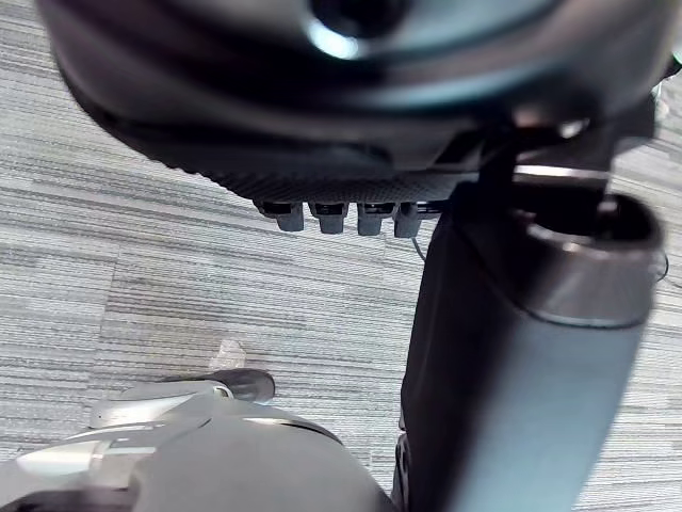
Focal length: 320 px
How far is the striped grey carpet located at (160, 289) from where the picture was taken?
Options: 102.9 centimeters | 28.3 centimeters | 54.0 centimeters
54.0 centimeters
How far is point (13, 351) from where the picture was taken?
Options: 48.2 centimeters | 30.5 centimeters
48.2 centimeters
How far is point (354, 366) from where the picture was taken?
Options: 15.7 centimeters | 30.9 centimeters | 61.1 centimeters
61.1 centimeters
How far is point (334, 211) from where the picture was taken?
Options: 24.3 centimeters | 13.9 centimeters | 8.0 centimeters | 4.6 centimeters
13.9 centimeters
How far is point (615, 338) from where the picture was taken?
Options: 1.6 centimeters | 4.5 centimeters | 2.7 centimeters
4.5 centimeters
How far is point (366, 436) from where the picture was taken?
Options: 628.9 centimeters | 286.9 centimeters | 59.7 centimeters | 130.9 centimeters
59.7 centimeters
